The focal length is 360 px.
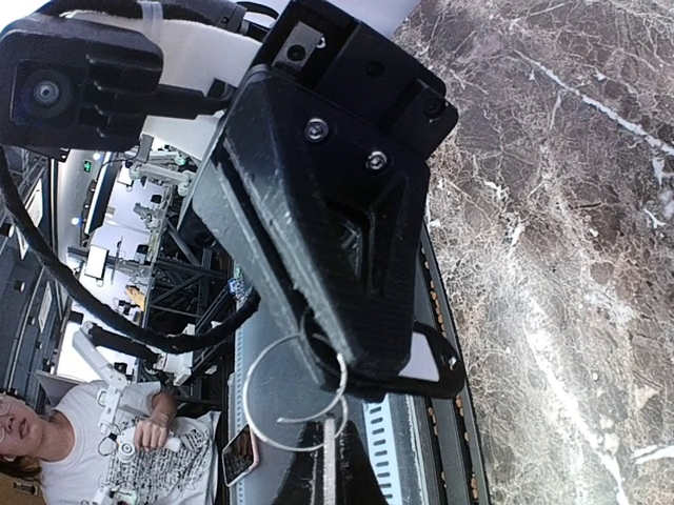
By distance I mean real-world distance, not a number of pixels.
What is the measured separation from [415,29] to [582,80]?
0.312 meters

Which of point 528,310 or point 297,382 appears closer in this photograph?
point 528,310

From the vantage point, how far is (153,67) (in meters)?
0.080

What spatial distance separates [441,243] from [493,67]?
0.635 ft

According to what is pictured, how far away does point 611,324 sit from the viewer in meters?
0.174

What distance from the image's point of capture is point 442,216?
330 mm

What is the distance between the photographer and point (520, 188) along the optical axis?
0.855ft

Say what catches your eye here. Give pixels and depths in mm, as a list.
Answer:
- key (330, 463): 71 mm

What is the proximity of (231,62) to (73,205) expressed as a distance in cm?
487.1

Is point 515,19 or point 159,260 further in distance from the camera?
point 159,260

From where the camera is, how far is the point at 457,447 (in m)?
0.244

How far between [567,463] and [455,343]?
0.442 ft

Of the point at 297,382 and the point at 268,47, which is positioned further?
the point at 297,382

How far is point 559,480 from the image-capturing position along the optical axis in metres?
0.167

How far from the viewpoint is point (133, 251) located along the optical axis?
3187 millimetres

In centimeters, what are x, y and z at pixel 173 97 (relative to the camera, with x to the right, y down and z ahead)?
(-4.8, -4.9, 9.9)

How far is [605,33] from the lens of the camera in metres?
0.202

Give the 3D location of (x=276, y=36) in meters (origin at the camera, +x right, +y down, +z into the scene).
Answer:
(-0.016, -0.069, 0.100)
